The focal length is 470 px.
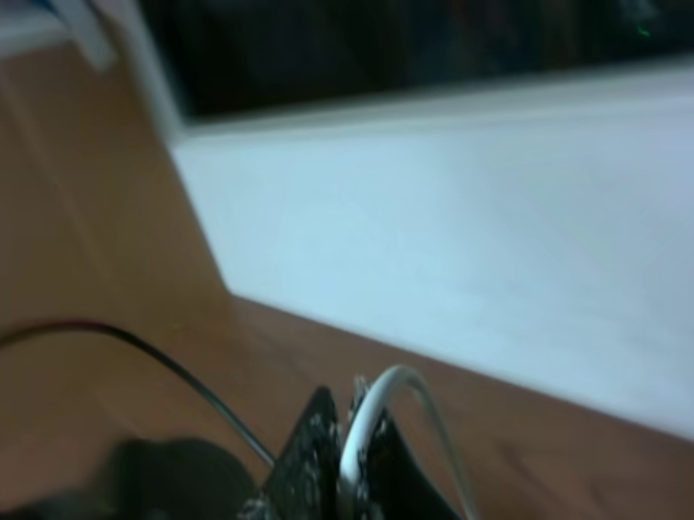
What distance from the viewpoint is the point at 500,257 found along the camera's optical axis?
1.815ft

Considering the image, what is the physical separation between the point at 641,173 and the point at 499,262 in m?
0.181

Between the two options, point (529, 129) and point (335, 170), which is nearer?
point (529, 129)

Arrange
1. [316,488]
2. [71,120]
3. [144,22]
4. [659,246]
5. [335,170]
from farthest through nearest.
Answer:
[144,22] > [71,120] > [335,170] > [659,246] > [316,488]

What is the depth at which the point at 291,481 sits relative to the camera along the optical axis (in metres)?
0.063

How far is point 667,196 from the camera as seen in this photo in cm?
41.2

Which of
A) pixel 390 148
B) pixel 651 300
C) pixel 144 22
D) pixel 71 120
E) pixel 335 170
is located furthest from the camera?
pixel 144 22

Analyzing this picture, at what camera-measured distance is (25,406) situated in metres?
0.814

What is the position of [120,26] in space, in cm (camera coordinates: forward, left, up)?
(86.2, 42.6, 43.9)

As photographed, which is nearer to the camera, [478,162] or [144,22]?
[478,162]

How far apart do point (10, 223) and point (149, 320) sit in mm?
313

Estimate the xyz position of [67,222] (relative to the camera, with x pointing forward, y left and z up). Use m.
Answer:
(0.830, 0.507, 0.068)

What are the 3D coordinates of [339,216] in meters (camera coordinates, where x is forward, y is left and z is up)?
(0.702, 0.011, 0.065)

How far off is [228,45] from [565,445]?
30.64 inches

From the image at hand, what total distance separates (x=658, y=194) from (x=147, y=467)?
44.3cm

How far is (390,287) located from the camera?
2.326 ft

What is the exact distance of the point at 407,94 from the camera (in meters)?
0.599

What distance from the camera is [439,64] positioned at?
562 millimetres

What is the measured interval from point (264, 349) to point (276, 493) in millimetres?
811

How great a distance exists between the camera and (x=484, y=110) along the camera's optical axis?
485 mm

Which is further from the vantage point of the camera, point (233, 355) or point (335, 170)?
point (233, 355)

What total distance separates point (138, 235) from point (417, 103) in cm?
63.3

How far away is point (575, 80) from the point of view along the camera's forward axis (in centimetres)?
45.2
